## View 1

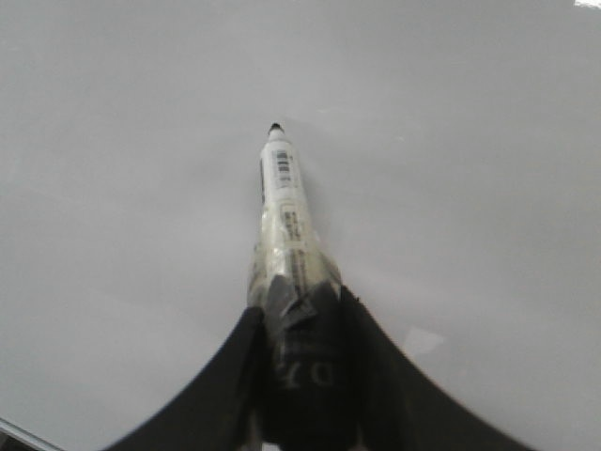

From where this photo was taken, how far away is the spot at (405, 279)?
24.3 cm

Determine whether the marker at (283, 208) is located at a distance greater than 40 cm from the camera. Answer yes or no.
no

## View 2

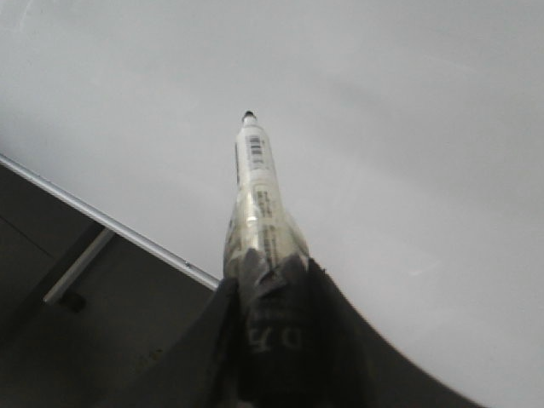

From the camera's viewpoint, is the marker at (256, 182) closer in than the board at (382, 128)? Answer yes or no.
yes

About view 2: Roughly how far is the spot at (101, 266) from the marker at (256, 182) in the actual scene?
125.4 cm

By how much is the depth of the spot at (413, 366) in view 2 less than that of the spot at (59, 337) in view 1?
26.0 cm

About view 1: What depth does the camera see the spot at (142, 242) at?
28.7 cm

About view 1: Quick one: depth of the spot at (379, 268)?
24.6 cm

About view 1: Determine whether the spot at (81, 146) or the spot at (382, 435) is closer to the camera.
the spot at (382, 435)

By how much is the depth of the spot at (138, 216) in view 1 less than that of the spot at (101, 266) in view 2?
101.0 cm

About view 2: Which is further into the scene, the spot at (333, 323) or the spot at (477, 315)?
the spot at (477, 315)

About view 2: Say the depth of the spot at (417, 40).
27.3 cm

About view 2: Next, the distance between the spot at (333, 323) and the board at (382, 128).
24.3 cm

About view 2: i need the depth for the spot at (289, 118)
34.2 cm

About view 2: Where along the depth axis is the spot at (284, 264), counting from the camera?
10.9 cm

